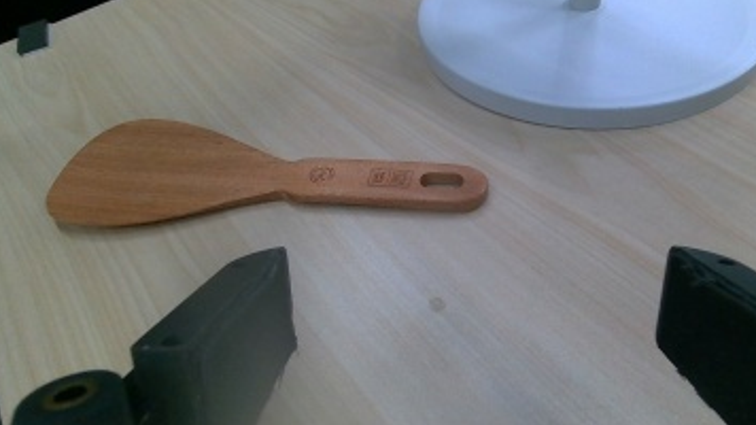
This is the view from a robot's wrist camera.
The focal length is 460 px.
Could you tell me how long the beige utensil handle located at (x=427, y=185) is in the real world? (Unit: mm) around 92 millimeters
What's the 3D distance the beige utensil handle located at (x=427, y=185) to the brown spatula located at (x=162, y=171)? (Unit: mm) About 140 millimeters apart.
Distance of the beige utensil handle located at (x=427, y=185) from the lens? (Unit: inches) That's 8.5 inches.
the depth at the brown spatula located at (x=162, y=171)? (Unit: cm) Looks like 23.8 centimeters.
